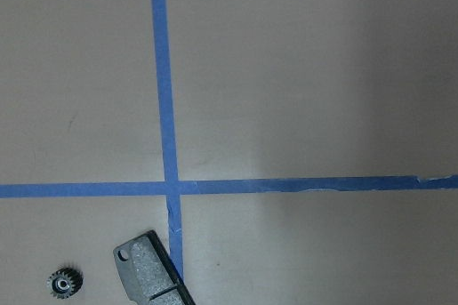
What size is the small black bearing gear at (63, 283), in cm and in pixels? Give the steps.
Real span ≈ 2.4 cm
Edge pixels: (51, 290), (80, 274)
Apparent span = √((80 − 51)² + (290 − 274)²) = 33 px
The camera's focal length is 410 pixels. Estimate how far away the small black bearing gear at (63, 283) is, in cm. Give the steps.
Depth = focal length × real span / apparent span = 410 × 2.4 / 33 = 29.8 cm
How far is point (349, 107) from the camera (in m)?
0.289
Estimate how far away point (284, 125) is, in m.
0.293
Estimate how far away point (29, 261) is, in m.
0.316
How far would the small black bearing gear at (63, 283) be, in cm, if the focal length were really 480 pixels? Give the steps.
Depth = focal length × real span / apparent span = 480 × 2.4 / 33 = 34.9 cm
